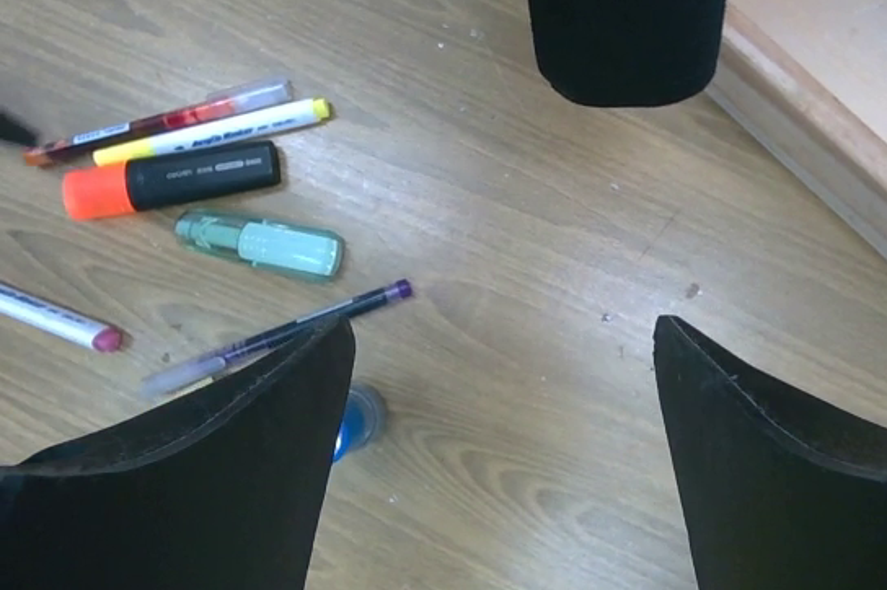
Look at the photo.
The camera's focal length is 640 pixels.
> Treating the picture as a map oriented with south at the top, which is further south: the yellow marker seen at x=263, y=123 or the pink marker seen at x=95, y=334?
the yellow marker
> For someone opposite the camera, to bring the pink marker seen at x=95, y=334 closer to the yellow marker seen at x=263, y=123, should I say move it to your right or left?
left
> If a plate must go to the left of both the yellow marker seen at x=263, y=123 and the pink marker seen at x=95, y=334 in the image, which one must it go beside, the pink marker seen at x=95, y=334 or the yellow marker seen at x=263, y=123?
the pink marker
